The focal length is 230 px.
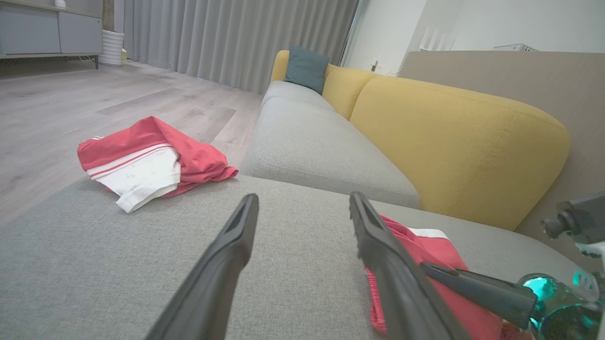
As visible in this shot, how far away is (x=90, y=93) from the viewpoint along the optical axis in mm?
1629

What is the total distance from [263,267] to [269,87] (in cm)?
214.6

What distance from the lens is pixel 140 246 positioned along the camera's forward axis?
242mm

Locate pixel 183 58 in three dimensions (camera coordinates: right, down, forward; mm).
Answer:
(-1689, -1739, 3230)

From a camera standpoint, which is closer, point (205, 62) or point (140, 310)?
point (140, 310)

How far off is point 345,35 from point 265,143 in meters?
3.397

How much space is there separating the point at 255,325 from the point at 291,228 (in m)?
0.142

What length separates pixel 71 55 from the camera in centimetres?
191.7

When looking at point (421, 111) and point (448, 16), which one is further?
point (448, 16)

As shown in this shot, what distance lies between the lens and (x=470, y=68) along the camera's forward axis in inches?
43.19

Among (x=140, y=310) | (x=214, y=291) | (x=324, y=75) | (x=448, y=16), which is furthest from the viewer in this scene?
(x=324, y=75)

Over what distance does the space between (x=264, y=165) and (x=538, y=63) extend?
3.434 ft

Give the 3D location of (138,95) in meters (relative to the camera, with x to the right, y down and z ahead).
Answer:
(-1.371, -0.713, 1.887)

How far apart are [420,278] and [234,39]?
3.850 metres

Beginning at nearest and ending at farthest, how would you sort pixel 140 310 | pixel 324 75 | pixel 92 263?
pixel 140 310 → pixel 92 263 → pixel 324 75

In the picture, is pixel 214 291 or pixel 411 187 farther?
pixel 411 187

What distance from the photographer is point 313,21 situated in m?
3.222

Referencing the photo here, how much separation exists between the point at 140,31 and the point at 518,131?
4.146 m

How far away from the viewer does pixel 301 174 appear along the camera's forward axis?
626 millimetres

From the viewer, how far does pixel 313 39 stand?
10.911 feet

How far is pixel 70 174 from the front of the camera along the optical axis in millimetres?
846

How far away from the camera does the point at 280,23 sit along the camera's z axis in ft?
10.458

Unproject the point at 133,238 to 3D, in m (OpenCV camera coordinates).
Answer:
(-0.185, 0.065, 0.249)
